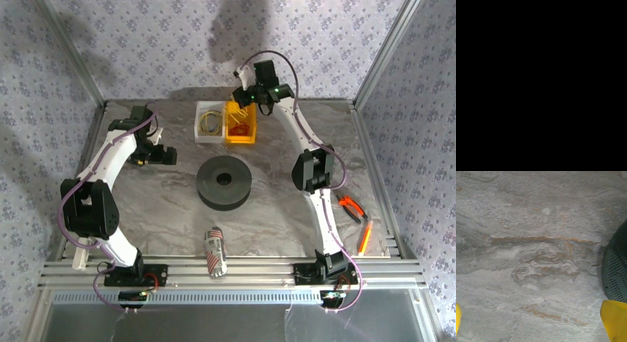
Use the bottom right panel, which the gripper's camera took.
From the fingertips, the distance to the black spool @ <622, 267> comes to 20.1 cm.
